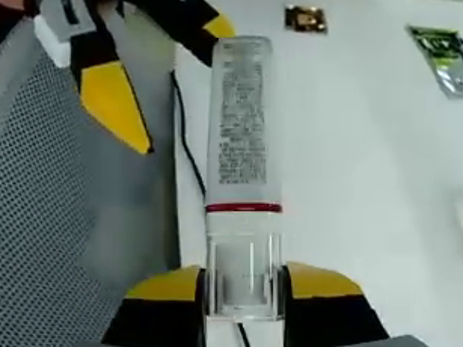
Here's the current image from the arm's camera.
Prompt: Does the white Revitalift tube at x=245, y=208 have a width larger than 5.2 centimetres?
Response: no

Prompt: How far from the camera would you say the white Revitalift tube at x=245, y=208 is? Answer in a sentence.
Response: I'd say 11.1 centimetres.

